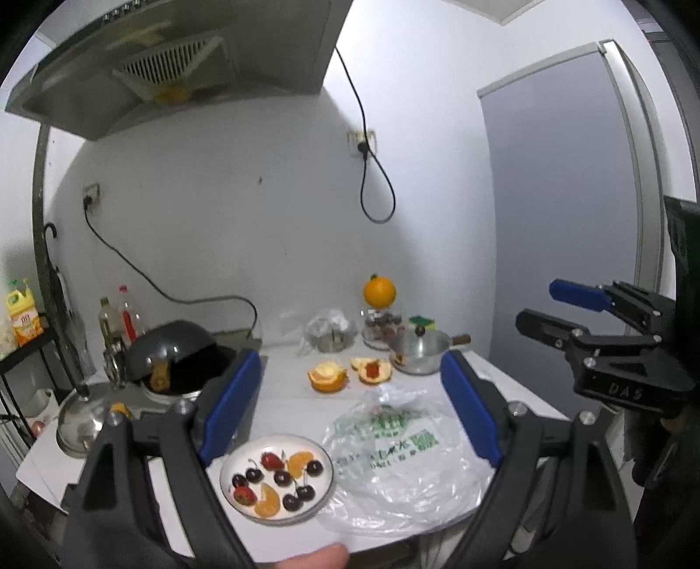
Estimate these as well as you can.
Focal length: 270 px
> What does the whole orange measure across? In centimeters, please. Leave out the unit.
9.2
> Nearer to camera: the whole orange, or the dark cherry located at <290, 502>?
dark cherry
> Estimate the camera's range to the white plate. In centimeters, please. Leave out the unit.
35.3
